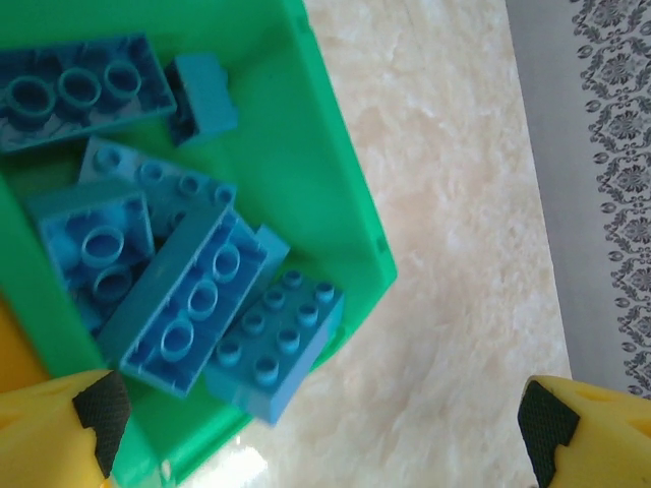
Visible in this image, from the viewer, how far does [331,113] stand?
6.03 inches

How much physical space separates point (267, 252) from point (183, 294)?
0.039 metres

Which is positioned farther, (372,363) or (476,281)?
(476,281)

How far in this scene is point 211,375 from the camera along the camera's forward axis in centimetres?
15.2

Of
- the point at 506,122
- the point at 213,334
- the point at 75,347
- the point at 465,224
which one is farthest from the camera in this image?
the point at 506,122

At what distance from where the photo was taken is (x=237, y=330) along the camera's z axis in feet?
0.525

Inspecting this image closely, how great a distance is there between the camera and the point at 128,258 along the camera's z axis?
142 millimetres

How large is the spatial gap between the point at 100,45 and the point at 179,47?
3.6cm

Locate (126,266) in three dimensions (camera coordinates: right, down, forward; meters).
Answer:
(-0.068, 0.007, 0.141)

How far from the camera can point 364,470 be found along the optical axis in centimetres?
26.3

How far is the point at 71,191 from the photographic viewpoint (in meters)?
0.132

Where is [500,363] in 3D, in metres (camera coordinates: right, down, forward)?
(0.174, 0.111, 0.380)

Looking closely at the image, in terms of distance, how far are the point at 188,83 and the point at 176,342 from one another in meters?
0.102

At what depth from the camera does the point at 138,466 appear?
10.4cm

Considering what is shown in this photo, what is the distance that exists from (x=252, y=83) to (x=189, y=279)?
0.087 m

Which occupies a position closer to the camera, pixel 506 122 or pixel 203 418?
pixel 203 418

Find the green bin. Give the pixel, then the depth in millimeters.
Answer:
(315, 174), 168 millimeters

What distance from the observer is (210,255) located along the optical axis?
0.478 feet
